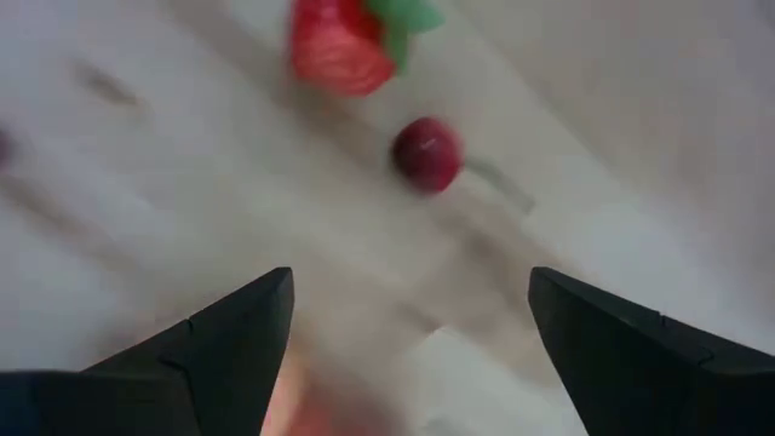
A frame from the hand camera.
**Question:** Relative to where the hand is now, is the strawberry located at 345,44 left or right? Format: JSON
**Answer:** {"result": "left"}

**Question:** In camera terms, does the TCP go up or down to point at the strawberry located at 345,44? Format: JSON
**Answer:** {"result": "up"}

**Question:** How far ahead along the tool axis is the cherry located at 426,154 from the TCP? Answer in centimeters. Format: JSON
**Answer:** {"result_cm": 2.3}

**Question:** Estimate the left/right move needed to align the gripper with the cherry located at 426,154. Answer in centimeters. Format: JSON Positive means right.
**Answer:** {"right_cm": 0.2}

**Question:** In the hand cam, gripper up or down to aim squarely at the cherry located at 426,154? Format: JSON
**Answer:** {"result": "up"}

